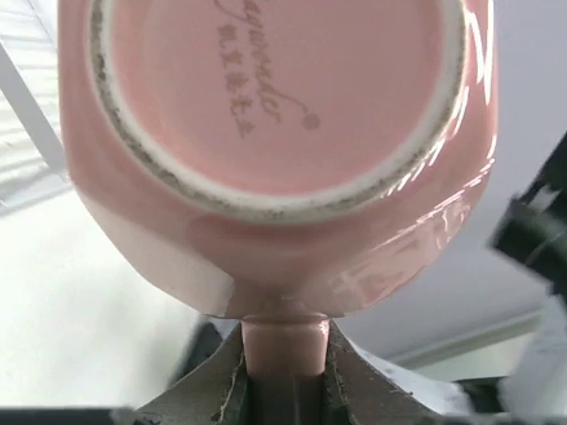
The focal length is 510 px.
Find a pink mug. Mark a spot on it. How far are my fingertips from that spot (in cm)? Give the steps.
Where the fingertips would meet: pixel (292, 323), depth ≈ 14.9 cm
Pink mug: pixel (279, 109), depth ≈ 6.3 cm
Ahead = object depth - fingertip depth = 6.3 - 14.9 = -8.6 cm
Right of the fingertips ≈ -0.2 cm
Down from the fingertips ≈ -3.7 cm
Total distance = √(ahead² + right² + down²) = √((-8.6)² + (-0.2)² + (-3.7)²) = 9.4 cm
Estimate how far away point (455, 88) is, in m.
0.064
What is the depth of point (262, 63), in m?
0.064
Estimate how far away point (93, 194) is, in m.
0.068
